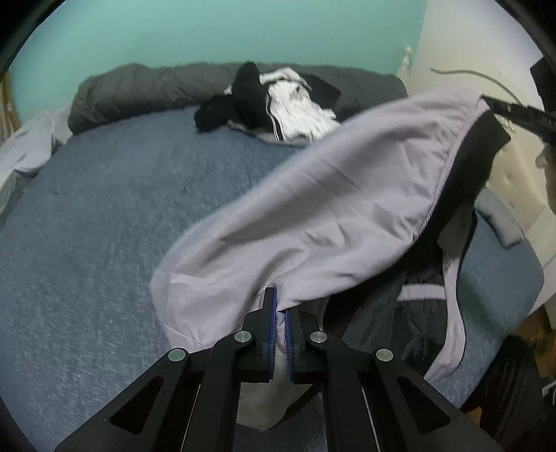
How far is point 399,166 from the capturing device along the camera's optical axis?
0.407 feet

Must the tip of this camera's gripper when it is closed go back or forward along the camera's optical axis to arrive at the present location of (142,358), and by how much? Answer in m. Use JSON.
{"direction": "forward", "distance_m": 0.064}

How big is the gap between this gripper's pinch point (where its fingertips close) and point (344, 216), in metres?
0.06

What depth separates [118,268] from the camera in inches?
10.49

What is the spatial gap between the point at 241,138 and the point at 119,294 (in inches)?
20.74

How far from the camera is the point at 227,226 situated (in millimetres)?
138

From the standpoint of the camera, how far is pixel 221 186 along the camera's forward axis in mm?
425

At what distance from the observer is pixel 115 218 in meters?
0.33

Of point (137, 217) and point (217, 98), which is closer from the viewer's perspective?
point (137, 217)

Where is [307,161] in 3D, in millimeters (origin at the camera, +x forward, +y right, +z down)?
(137, 18, -50)

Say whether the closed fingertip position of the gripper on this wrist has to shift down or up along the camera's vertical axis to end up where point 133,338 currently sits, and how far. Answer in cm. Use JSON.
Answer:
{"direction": "down", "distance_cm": 9.9}

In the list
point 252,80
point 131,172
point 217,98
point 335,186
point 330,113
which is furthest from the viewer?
point 330,113

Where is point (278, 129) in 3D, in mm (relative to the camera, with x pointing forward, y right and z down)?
(574, -5, -311)

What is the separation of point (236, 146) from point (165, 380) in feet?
1.94

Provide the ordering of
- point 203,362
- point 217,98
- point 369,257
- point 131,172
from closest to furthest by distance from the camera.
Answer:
point 203,362 < point 369,257 < point 131,172 < point 217,98

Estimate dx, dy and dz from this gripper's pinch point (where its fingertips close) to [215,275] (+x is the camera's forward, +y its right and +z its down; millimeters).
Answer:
(4, -42, -9)

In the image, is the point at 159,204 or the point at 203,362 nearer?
the point at 203,362

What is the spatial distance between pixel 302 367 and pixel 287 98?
2.343ft

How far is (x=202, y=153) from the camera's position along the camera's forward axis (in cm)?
50.8

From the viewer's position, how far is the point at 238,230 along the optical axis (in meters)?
0.14

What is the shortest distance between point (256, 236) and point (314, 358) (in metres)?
0.09

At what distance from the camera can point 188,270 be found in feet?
0.45

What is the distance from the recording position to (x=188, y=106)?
0.73 metres

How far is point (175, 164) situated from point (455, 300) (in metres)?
0.59

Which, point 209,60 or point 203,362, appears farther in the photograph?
point 209,60

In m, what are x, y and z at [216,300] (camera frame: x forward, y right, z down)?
(0.126, -0.040, 0.040)

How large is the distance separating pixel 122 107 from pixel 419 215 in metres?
1.03
